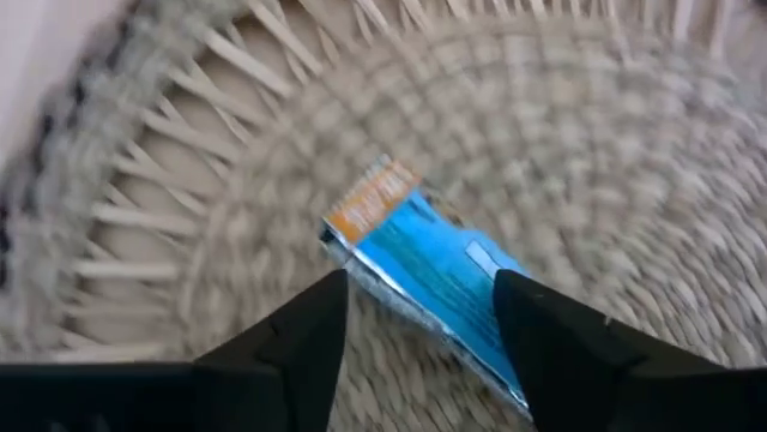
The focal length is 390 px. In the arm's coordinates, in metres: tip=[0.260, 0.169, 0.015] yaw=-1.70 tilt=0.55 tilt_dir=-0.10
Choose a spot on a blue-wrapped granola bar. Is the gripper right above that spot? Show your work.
Blue-wrapped granola bar: pixel (438, 282)
Spot straight below the gripper: (423, 284)
Offset right in the picture ≈ 0.004 m
Offset up in the picture ≈ 0.001 m
Picture right, in the arm's axes = (cos(yaw), sin(yaw)) = (cos(-1.70), sin(-1.70)) = (-0.129, -0.992)
Picture up, in the arm's axes = (-sin(yaw), cos(yaw)) = (0.992, -0.129)
Move = offset right * picture right + offset up * picture up = 0.004 * (-0.129, -0.992) + 0.001 * (0.992, -0.129) = (0.000, -0.004) m
Target = tip + move = (0.260, 0.169) + (0.000, -0.004) = (0.260, 0.165) m
Distance to move = sqrt(0.000^2 + (-0.004)^2) = 0.004 m
Lined up (within 0.02 m)? 0.004 < 0.02, so yes
